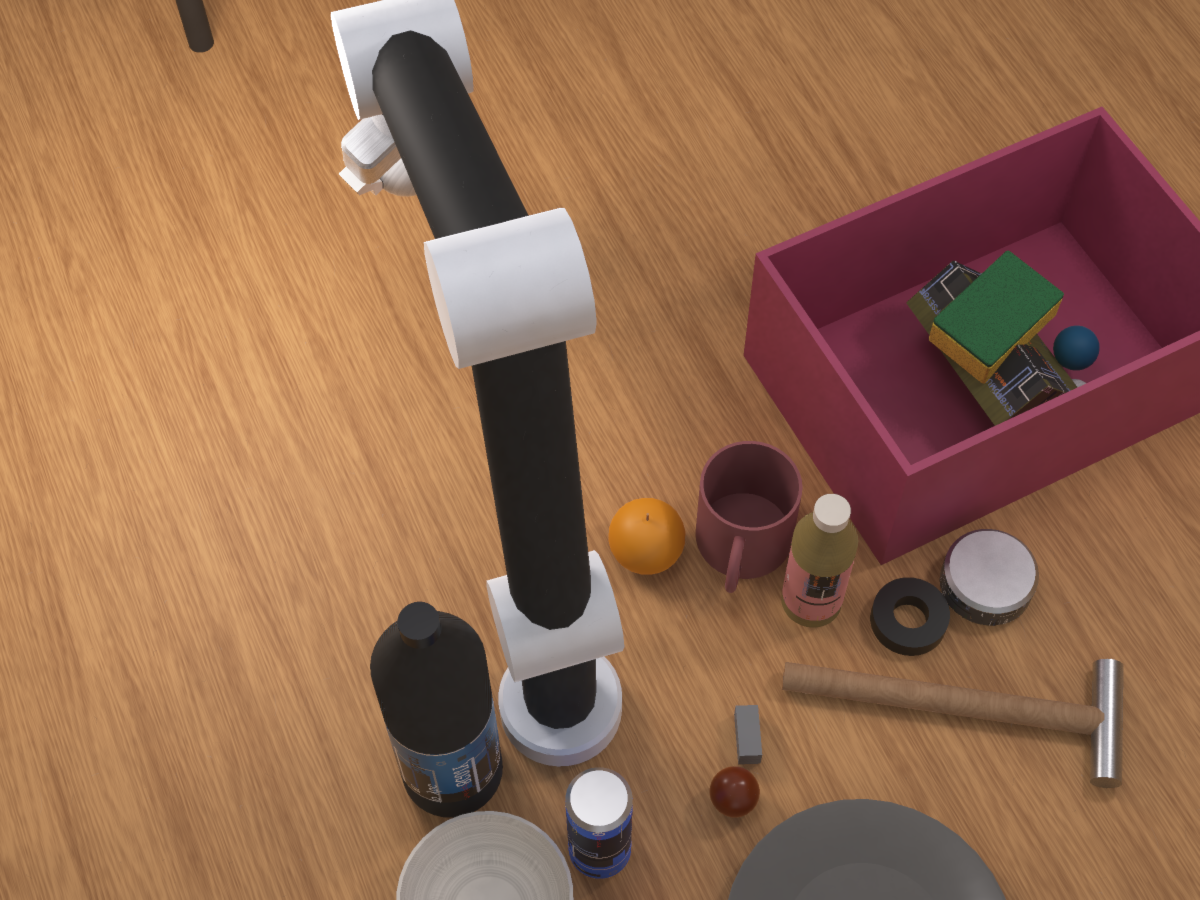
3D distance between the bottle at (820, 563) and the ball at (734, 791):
0.2 metres
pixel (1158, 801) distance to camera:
1.5 metres
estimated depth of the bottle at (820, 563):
1.5 metres
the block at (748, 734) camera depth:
1.5 metres
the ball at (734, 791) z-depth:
1.5 metres
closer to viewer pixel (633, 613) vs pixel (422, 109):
pixel (422, 109)
